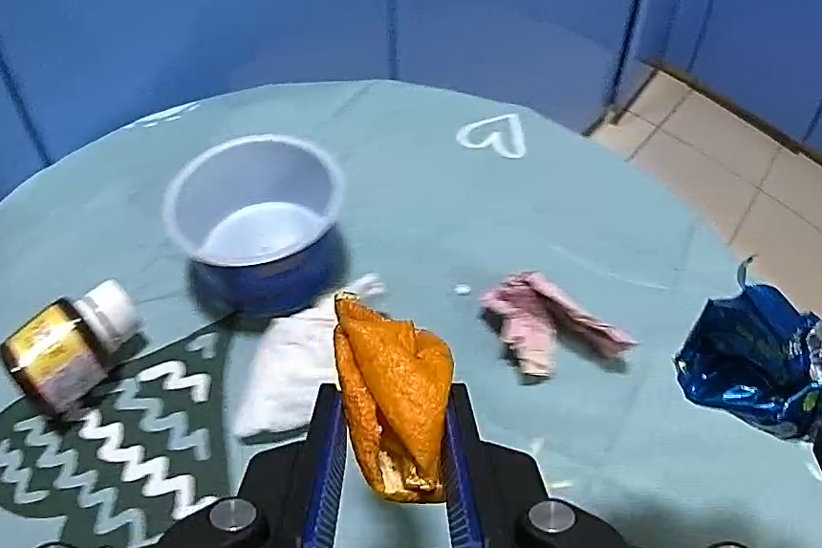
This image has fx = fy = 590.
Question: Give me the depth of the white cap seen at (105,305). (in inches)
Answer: 10.0 inches.

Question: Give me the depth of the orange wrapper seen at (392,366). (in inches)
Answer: 4.5 inches.

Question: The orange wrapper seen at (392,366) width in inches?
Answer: 0.8 inches.

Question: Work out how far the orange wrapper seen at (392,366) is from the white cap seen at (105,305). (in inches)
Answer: 7.6 inches.

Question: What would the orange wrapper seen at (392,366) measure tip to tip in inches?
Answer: 1.4 inches.

